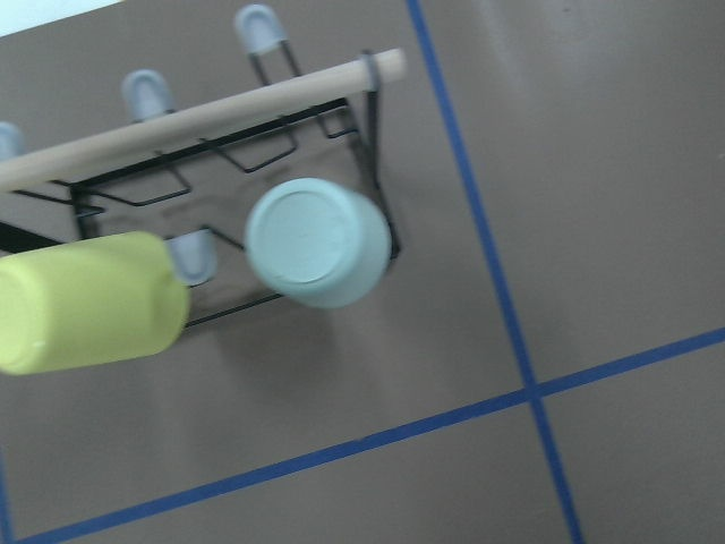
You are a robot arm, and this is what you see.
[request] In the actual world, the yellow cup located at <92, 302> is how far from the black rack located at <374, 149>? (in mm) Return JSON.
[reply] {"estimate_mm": 182}
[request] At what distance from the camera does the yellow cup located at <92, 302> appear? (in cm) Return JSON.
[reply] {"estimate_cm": 25.9}
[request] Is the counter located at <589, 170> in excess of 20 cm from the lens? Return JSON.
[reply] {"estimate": true}
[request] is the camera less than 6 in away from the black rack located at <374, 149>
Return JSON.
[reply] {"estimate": false}
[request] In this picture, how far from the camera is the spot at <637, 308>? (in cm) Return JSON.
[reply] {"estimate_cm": 40.4}
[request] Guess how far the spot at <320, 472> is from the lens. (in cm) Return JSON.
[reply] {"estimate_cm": 39.2}
